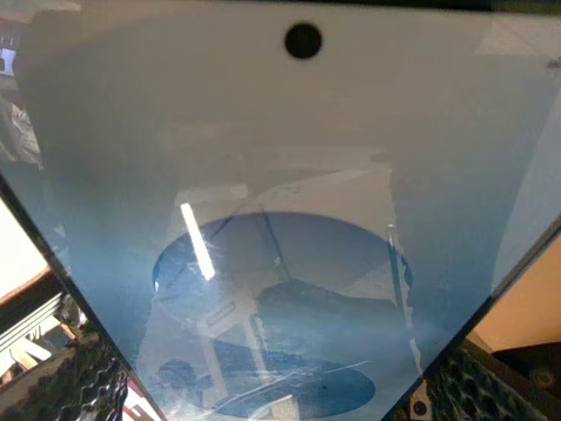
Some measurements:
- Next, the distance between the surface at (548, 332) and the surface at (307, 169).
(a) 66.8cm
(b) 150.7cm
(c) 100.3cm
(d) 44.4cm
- c
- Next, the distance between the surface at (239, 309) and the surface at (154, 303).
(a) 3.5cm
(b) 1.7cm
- b
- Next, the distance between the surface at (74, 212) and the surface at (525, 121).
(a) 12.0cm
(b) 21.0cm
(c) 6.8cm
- c
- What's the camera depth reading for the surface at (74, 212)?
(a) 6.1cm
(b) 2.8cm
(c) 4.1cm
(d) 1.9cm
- a
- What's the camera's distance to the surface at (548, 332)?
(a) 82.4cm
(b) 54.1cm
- a
